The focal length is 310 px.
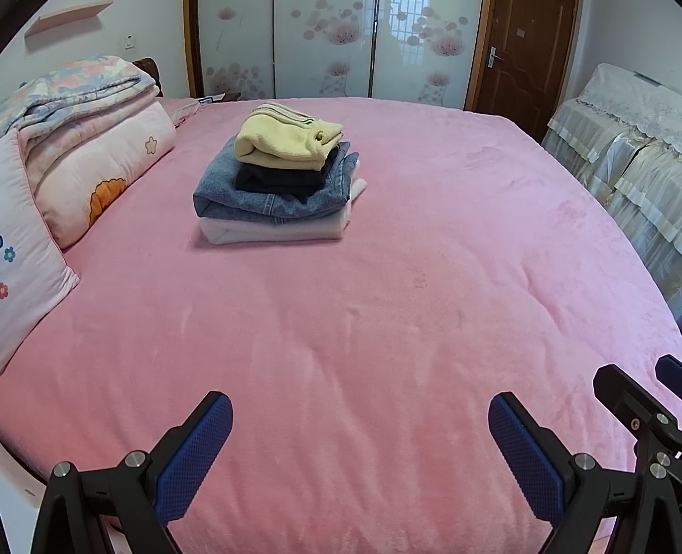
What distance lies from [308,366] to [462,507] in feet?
0.77

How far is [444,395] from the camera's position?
1.033ft

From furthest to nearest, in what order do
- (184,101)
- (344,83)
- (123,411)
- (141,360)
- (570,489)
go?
(344,83)
(184,101)
(141,360)
(123,411)
(570,489)

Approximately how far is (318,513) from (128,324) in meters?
0.38

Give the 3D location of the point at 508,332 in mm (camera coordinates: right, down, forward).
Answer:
(234, 73, 377)

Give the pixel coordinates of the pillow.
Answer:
[5,265]

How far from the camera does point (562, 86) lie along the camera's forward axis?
196.0 centimetres

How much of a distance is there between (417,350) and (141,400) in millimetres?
359

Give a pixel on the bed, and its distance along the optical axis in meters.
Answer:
(409,329), 0.384 meters

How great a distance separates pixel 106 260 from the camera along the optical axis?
497 mm

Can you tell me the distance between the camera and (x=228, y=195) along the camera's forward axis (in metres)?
0.47

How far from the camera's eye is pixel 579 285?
0.45 m

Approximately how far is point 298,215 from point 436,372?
315 millimetres

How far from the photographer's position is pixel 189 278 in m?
0.46

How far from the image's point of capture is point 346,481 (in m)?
0.25

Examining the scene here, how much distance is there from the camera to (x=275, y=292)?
1.435ft

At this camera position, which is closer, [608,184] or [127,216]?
[127,216]

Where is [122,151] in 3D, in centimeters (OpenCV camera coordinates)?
(-63.4, -38.1, 66.6)
